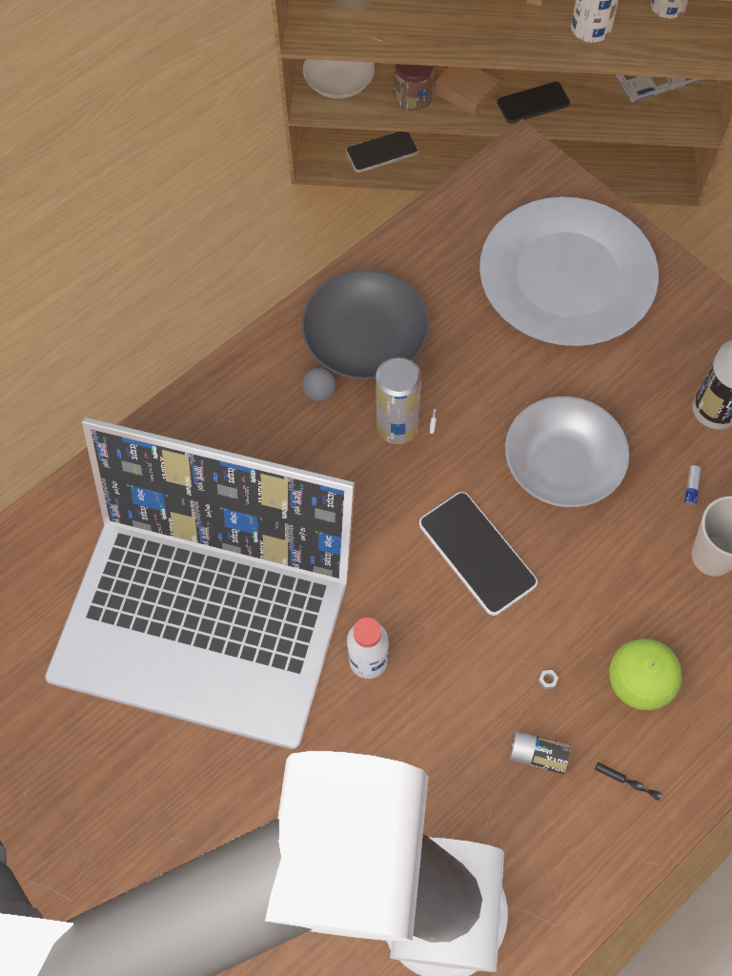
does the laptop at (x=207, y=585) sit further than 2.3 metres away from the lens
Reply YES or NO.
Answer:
NO
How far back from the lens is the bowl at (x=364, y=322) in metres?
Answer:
around 1.52 metres
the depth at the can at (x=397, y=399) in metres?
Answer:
around 1.34 metres
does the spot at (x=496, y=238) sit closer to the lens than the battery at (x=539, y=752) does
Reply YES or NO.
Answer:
NO
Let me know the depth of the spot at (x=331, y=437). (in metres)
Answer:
around 1.46 metres
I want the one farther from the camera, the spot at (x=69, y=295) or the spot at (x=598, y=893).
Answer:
the spot at (x=69, y=295)
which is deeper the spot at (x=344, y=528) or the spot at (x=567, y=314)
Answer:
the spot at (x=567, y=314)
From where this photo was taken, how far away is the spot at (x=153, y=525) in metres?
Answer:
around 1.38 metres
